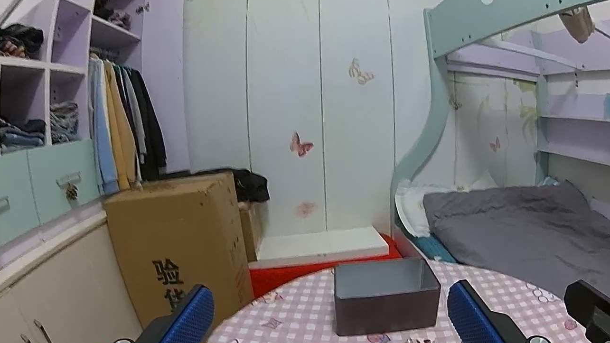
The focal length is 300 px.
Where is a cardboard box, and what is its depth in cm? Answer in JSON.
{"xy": [248, 210], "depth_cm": 128.0}
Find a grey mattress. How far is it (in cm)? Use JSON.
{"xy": [544, 237], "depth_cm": 98.3}
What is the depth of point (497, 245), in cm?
101.1
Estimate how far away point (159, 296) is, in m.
0.899
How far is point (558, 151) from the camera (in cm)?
148.1
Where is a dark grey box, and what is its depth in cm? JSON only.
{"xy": [378, 295], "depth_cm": 35.4}
